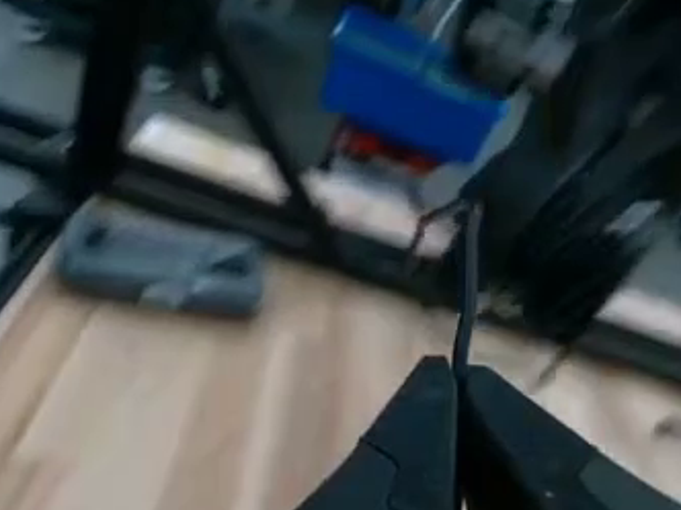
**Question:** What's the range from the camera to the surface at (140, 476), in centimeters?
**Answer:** 40.4 centimeters

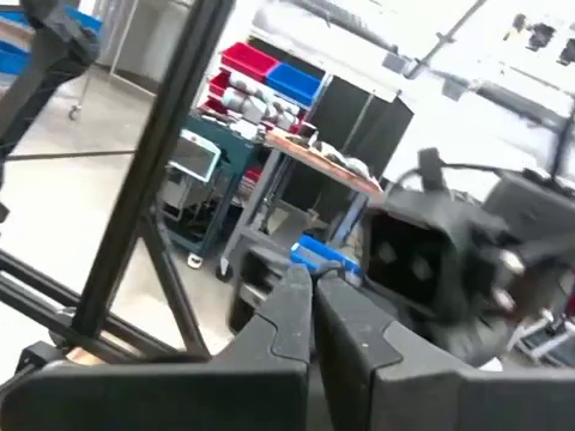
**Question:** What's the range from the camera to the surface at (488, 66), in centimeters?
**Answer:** 428.8 centimeters

